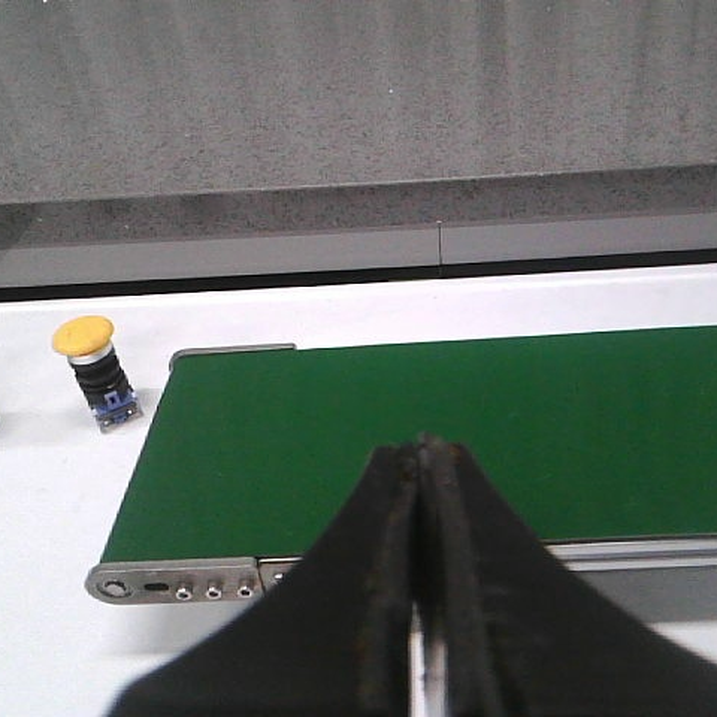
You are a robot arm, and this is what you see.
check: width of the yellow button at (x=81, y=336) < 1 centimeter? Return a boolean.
false

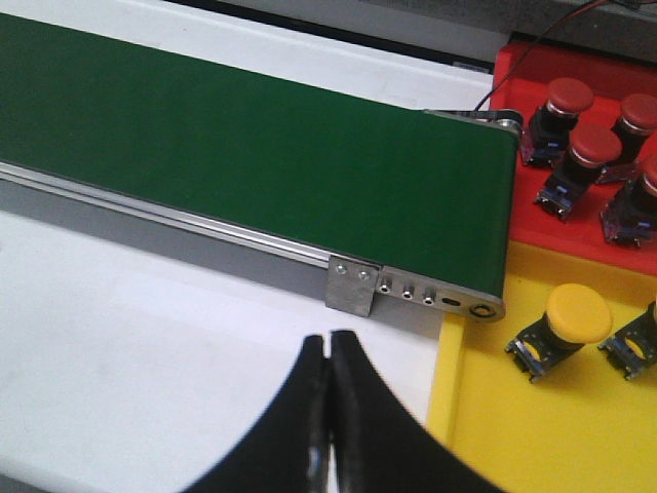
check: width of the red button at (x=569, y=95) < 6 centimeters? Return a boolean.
true

